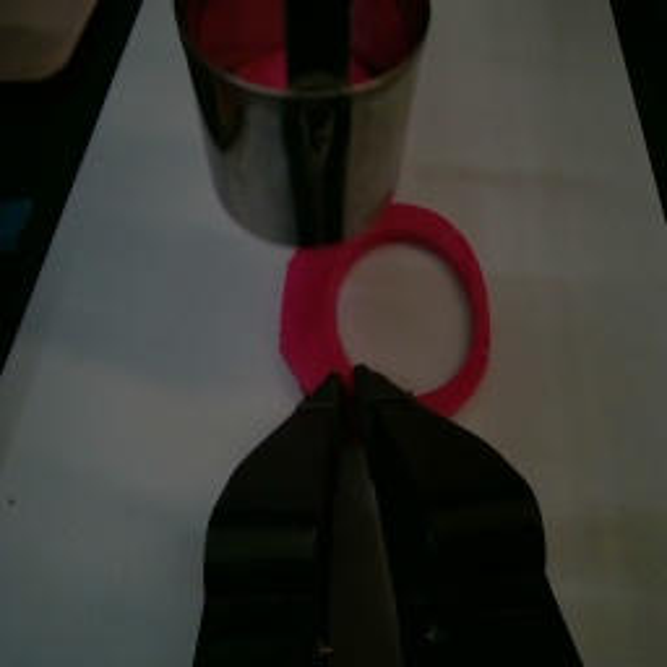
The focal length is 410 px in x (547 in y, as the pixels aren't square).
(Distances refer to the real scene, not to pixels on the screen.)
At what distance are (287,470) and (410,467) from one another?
26mm

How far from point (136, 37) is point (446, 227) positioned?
0.18 m

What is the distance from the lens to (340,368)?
0.469 ft

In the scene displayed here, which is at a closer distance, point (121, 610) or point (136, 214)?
point (121, 610)

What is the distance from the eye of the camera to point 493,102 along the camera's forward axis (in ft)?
0.63

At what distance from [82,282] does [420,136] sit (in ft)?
0.51

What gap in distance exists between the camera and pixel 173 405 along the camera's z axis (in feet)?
0.49

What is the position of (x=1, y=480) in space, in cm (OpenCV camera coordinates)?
(-11.8, 3.7, 14.1)

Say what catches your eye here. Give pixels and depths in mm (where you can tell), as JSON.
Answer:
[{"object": "dough ring", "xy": [311, 303]}, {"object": "white board", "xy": [157, 392], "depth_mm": 151}]

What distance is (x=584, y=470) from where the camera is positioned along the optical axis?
5.46 inches

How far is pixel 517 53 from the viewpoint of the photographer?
0.20 metres

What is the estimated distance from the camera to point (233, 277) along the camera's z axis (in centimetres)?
16.6

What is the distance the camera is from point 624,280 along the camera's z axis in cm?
16.2

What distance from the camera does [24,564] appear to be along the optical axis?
0.13 meters

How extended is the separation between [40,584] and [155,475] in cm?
4.2

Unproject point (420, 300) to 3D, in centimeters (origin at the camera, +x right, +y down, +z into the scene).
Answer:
(3.3, -1.1, 16.0)
